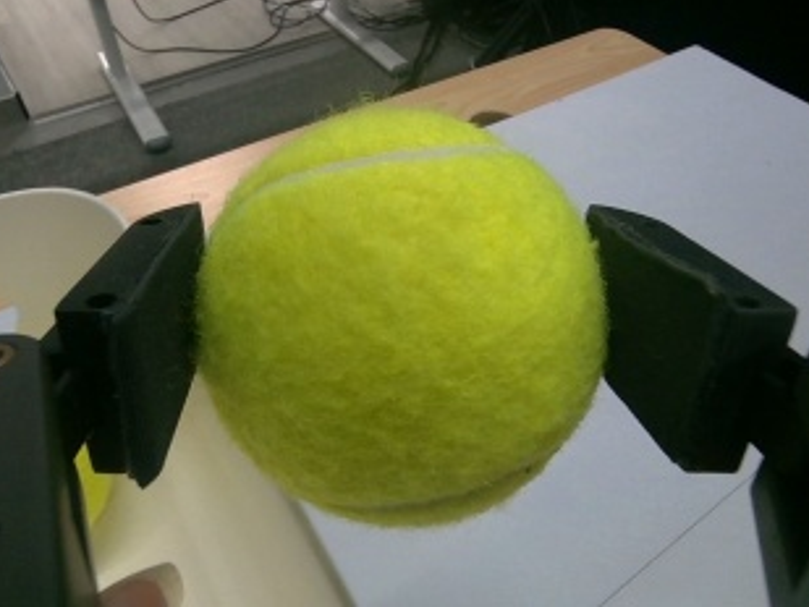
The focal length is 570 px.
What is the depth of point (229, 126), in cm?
158.3
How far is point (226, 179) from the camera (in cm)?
45.2
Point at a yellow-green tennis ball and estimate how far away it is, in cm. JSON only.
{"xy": [404, 312], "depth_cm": 6.0}
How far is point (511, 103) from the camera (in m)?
0.533
